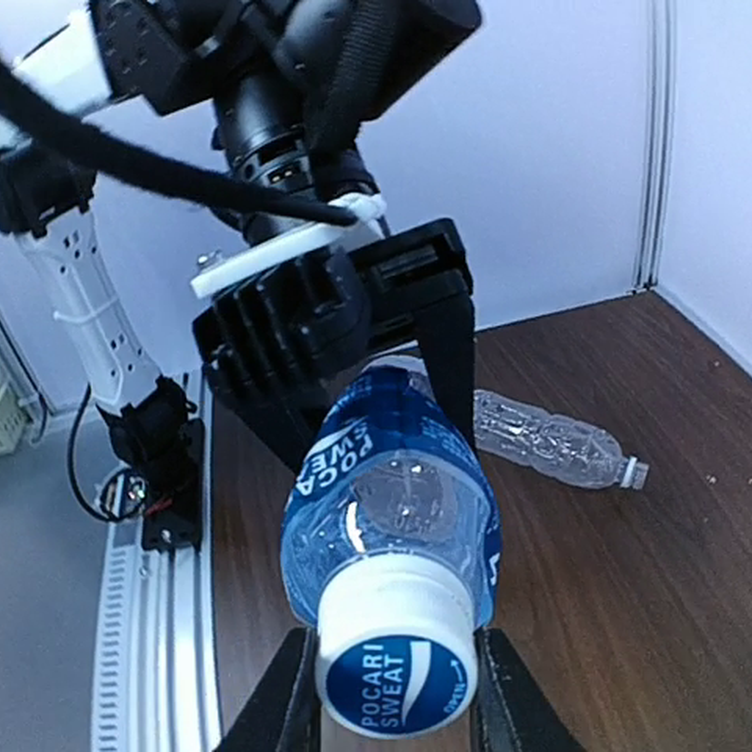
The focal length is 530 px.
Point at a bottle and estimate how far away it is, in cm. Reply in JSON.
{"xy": [392, 541], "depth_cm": 10.5}
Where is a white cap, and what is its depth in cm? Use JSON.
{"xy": [397, 669], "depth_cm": 8.1}
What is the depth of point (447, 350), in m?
0.179
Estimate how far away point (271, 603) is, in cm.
45.6
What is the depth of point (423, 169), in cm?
65.2
